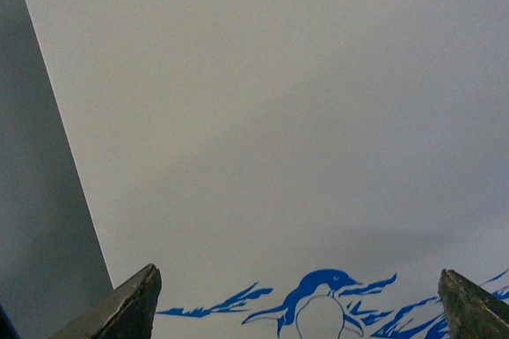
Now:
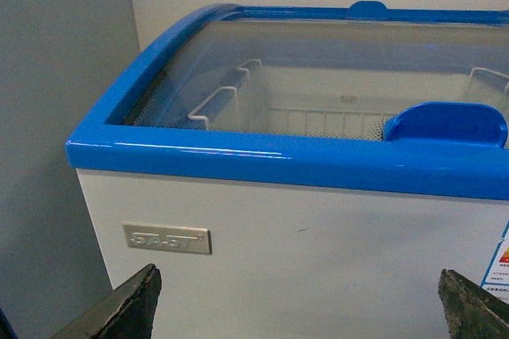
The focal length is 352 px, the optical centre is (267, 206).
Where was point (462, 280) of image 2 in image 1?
on the gripper
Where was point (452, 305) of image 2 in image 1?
on the gripper
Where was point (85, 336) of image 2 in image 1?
on the gripper
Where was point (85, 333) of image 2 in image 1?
on the gripper
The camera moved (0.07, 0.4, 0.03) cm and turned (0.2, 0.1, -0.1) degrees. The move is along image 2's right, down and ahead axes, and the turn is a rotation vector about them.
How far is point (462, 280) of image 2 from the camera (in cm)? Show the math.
In image 1: it moves with the camera, so can't triangulate
Estimated depth ≈ 9.1 cm
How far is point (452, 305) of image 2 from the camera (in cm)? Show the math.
In image 1: it moves with the camera, so can't triangulate
Estimated depth ≈ 9.3 cm
